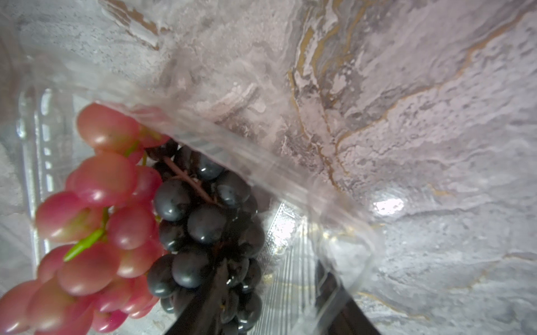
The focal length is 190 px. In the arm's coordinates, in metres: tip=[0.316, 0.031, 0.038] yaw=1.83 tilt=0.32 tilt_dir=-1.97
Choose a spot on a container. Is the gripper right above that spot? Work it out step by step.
Container: pixel (304, 249)
Going straight down, the gripper lands at: (281, 236)
Offset right in the image ≈ 0.016 m
Offset up in the image ≈ -0.006 m
Image right, in the arm's axes = (cos(yaw), sin(yaw)) = (cos(1.83), sin(1.83)) = (-0.256, 0.967)
Image up, in the arm's axes = (-sin(yaw), cos(yaw)) = (-0.967, -0.256)
Move = offset right × image right + offset up × image up = 0.016 × (-0.256, 0.967) + (-0.006) × (-0.967, -0.256) = (0.002, 0.017) m
Target = tip + move = (0.316, 0.031) + (0.002, 0.017) = (0.318, 0.048) m
Distance to move = √(0.002² + 0.017²) = 0.017 m
Lined up (within 0.02 m)? 0.017 < 0.02, so yes
